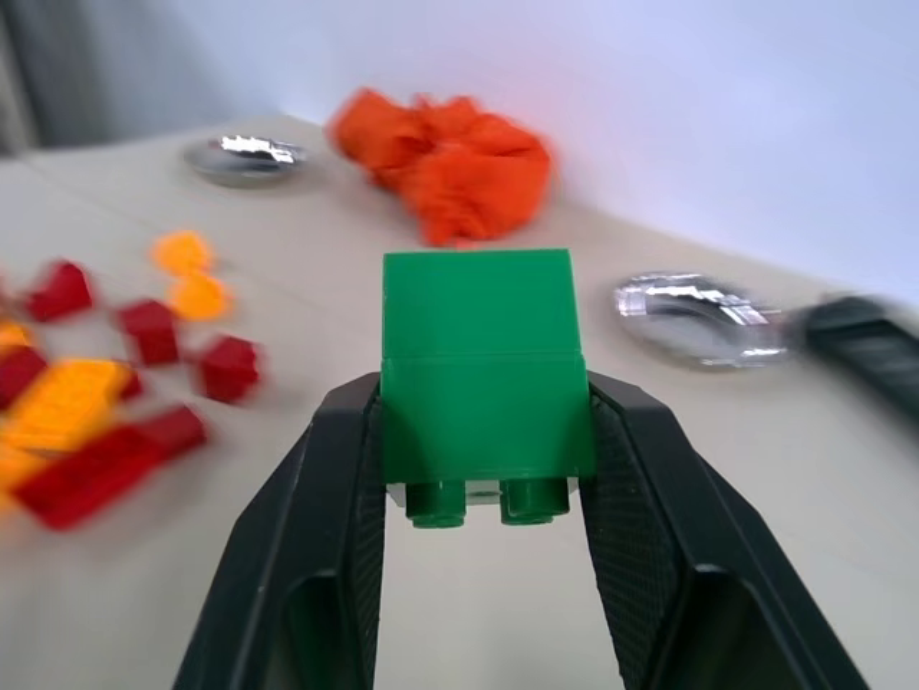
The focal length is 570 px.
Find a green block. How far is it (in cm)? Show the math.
Position in the image: (480, 377)
Endpoints: (482, 250), (489, 480)
Size in pixels = √((489 − 482)² + (480 − 250)²) = 230 px
Real size ≈ 3.9 cm
Depth = focal length × real size / size in pixels = 570 × 3.9 / 230 = 9.7 cm
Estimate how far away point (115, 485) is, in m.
0.287
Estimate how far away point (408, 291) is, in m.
0.095
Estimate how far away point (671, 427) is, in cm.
7.3
